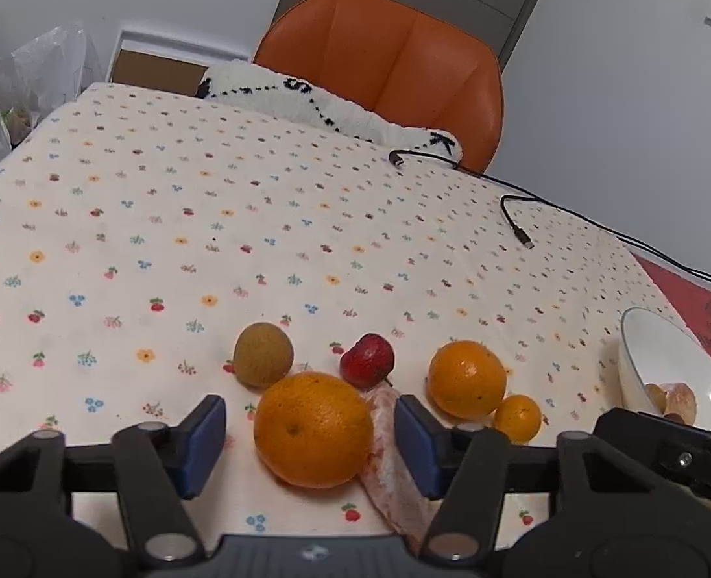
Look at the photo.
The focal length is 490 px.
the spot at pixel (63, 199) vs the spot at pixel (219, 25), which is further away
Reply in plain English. Of the spot at pixel (63, 199) and the spot at pixel (219, 25), the one sitting further away is the spot at pixel (219, 25).
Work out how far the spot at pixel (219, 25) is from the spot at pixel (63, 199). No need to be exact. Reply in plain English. The spot at pixel (219, 25) and the spot at pixel (63, 199) are 1.5 meters apart.
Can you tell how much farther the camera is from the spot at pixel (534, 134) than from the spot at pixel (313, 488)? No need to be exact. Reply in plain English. Along the optical axis, the spot at pixel (534, 134) is offset behind the spot at pixel (313, 488) by 1.4 meters.
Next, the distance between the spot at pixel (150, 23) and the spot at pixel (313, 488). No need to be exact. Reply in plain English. The real-world distance between the spot at pixel (150, 23) and the spot at pixel (313, 488) is approximately 1.7 meters.
